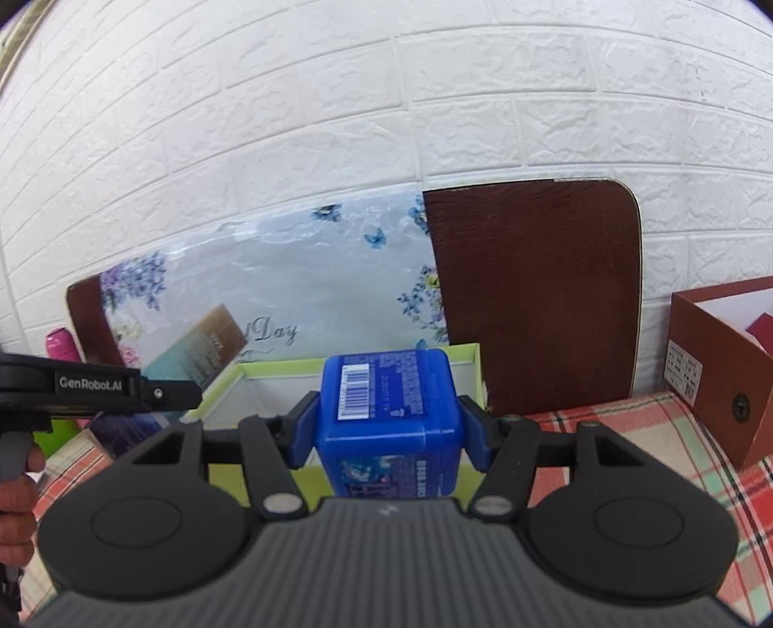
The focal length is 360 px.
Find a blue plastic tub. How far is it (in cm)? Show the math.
Pixel: (390, 421)
Edge pixels: (317, 426), (461, 422)
Span in pixels = sqrt((461 - 317)^2 + (426 - 422)^2) = 144 px
True span: about 4.7 cm
Distance from the camera = focal length * true span / span in pixels = 360 * 4.7 / 144 = 11.8 cm
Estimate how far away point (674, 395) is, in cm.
30.2
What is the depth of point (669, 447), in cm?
24.1
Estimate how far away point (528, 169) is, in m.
0.309
